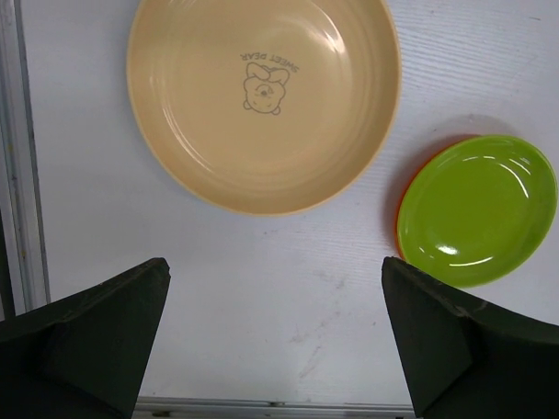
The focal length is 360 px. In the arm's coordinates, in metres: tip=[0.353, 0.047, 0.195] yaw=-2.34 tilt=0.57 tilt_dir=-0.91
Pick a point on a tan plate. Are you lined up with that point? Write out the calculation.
Tan plate: pixel (267, 101)
Going straight down, the gripper lands at: (263, 184)
Gap right in the image ≈ 0.005 m
Gap up in the image ≈ 0.066 m
Image right, in the arm's axes = (cos(yaw), sin(yaw)) = (cos(-2.34), sin(-2.34)) = (-0.696, -0.718)
Image up, in the arm's axes = (-sin(yaw), cos(yaw)) = (0.718, -0.696)
Move = gap right · image right + gap up · image up = 0.005 · (-0.696, -0.718) + 0.066 · (0.718, -0.696) = (0.044, -0.050) m
Target = tip + move = (0.353, 0.047) + (0.044, -0.050) = (0.397, -0.003) m
Distance to move = √(0.044² + (-0.050)²) = 0.067 m
Lined up (within 0.02 m)? 0.067 ≥ 0.02, so no
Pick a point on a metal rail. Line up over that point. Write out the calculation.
Metal rail: pixel (13, 155)
Going straight down, the gripper lands at: (263, 184)
Gap right in the image ≈ -0.210 m
Gap up in the image ≈ 0.025 m
Image right, in the arm's axes = (cos(yaw), sin(yaw)) = (cos(-2.34), sin(-2.34)) = (-0.696, -0.718)
Image up, in the arm's axes = (-sin(yaw), cos(yaw)) = (0.718, -0.696)
Move = gap right · image right + gap up · image up = -0.210 · (-0.696, -0.718) + 0.025 · (0.718, -0.696) = (0.164, 0.133) m
Target = tip + move = (0.353, 0.047) + (0.164, 0.133) = (0.517, 0.180) m
Distance to move = √(0.164² + 0.133²) = 0.211 m
Lined up before the move (within 0.02 m)? 0.211 ≥ 0.02, so no
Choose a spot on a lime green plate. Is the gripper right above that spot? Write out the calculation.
Lime green plate: pixel (477, 206)
Going straight down, the gripper lands at: (263, 184)
Gap right in the image ≈ 0.201 m
Gap up in the image ≈ -0.028 m
Image right, in the arm's axes = (cos(yaw), sin(yaw)) = (cos(-2.34), sin(-2.34)) = (-0.696, -0.718)
Image up, in the arm's axes = (-sin(yaw), cos(yaw)) = (0.718, -0.696)
Move = gap right · image right + gap up · image up = 0.201 · (-0.696, -0.718) + (-0.028) · (0.718, -0.696) = (-0.160, -0.125) m
Target = tip + move = (0.353, 0.047) + (-0.160, -0.125) = (0.193, -0.078) m
Distance to move = √((-0.160)² + (-0.125)²) = 0.203 m
Lined up (within 0.02 m)? 0.203 ≥ 0.02, so no
